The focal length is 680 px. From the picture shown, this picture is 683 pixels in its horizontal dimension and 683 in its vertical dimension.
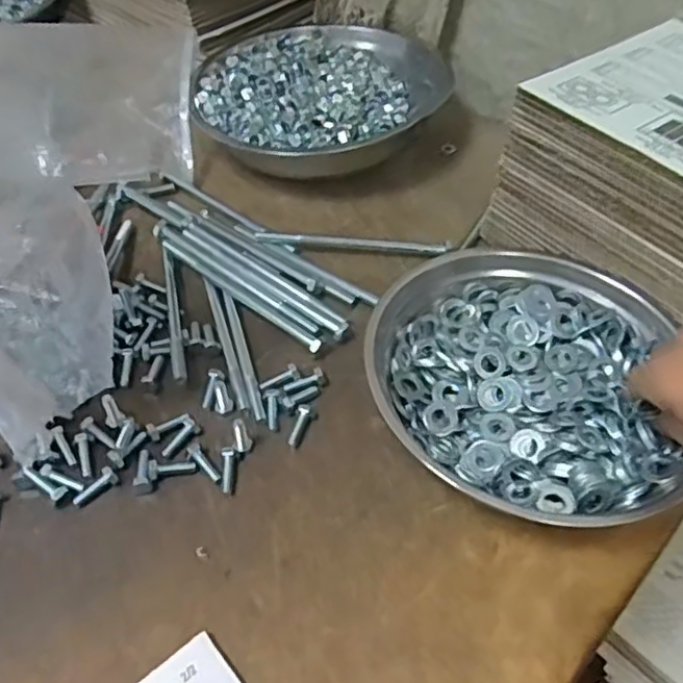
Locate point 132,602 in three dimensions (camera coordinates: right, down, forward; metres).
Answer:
(-0.124, 0.155, 0.405)

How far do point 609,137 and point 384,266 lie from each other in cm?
21.3

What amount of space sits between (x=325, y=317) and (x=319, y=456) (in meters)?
0.12

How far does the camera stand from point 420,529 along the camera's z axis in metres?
0.43

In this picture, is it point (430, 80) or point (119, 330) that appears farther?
point (430, 80)

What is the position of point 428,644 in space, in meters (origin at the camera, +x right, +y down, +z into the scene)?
(0.049, 0.172, 0.387)

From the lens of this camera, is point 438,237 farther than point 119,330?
Yes

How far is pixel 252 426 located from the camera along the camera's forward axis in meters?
0.48

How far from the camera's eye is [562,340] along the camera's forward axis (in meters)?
0.50

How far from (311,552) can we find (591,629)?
169 mm

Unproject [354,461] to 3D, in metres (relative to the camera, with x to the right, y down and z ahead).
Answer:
(0.009, 0.083, 0.469)

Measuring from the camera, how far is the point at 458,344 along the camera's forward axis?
497 mm

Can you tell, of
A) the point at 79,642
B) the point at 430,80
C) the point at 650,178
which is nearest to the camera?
the point at 79,642

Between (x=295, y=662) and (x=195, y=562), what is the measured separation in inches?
3.39

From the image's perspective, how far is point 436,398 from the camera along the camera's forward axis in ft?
1.55

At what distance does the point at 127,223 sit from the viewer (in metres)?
0.61

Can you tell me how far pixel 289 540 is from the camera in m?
0.43

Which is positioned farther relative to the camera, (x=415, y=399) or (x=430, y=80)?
(x=430, y=80)

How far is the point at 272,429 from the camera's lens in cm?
47.7

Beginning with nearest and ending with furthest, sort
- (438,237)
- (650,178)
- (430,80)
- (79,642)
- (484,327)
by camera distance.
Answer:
(79,642), (650,178), (484,327), (438,237), (430,80)

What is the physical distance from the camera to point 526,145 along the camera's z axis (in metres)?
0.52

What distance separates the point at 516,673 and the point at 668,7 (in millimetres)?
541

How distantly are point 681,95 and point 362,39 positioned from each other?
0.39 meters
